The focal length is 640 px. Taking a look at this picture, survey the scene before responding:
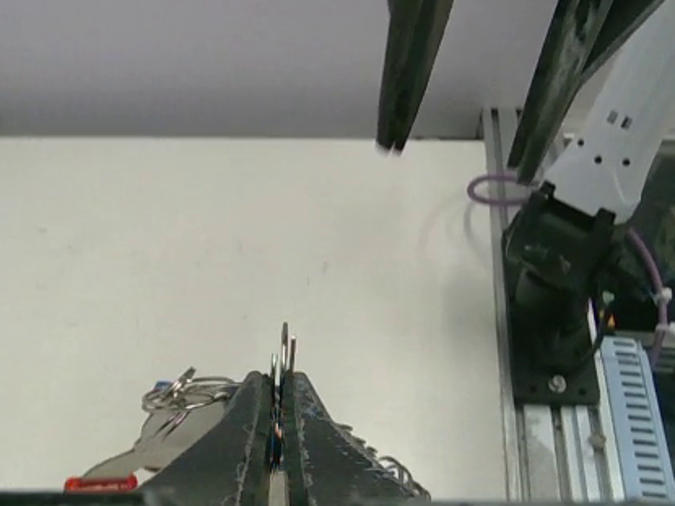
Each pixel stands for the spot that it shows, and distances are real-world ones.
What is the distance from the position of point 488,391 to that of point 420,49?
48.3cm

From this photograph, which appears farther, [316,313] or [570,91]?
[316,313]

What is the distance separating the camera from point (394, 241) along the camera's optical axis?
677mm

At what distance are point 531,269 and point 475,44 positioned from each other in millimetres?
342

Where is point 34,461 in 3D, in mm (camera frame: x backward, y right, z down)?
(-523, -264, 182)

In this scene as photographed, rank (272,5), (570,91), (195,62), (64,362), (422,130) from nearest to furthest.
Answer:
(570,91) → (64,362) → (272,5) → (195,62) → (422,130)

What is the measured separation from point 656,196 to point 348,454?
2.333 ft

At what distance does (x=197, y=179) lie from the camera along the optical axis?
0.753 meters

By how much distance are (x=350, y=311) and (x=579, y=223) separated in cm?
22.3

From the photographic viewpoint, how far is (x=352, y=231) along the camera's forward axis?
0.689m

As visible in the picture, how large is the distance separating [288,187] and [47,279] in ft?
0.932

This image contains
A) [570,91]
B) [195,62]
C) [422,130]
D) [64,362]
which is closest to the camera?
[570,91]

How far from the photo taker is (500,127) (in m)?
0.797

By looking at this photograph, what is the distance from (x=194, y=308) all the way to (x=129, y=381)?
0.098m

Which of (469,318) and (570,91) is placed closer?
(570,91)

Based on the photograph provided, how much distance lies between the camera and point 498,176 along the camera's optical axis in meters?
0.726

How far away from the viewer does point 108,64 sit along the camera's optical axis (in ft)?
2.623

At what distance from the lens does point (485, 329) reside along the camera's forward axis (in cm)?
60.2

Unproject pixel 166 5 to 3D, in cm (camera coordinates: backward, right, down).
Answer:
(-73.1, -19.4, -28.0)

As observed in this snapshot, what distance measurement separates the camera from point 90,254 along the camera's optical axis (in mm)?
682

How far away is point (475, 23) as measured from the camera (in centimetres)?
74.0

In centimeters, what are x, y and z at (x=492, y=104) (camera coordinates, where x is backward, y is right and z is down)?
(-81.7, 18.7, -18.0)

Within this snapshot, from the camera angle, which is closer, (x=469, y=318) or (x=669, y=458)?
(x=669, y=458)
